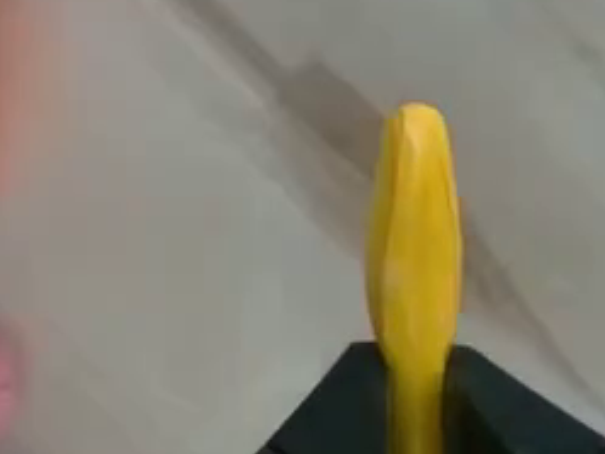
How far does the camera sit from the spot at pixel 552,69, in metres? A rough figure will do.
0.14
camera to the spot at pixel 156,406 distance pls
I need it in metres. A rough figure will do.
0.17
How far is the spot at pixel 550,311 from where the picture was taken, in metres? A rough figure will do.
0.15
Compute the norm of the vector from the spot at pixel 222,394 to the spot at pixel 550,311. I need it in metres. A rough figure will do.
0.07
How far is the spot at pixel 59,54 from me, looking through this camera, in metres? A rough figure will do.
0.16
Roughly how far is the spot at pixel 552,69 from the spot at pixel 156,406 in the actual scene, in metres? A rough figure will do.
0.10
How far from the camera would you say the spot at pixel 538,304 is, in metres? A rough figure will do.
0.15
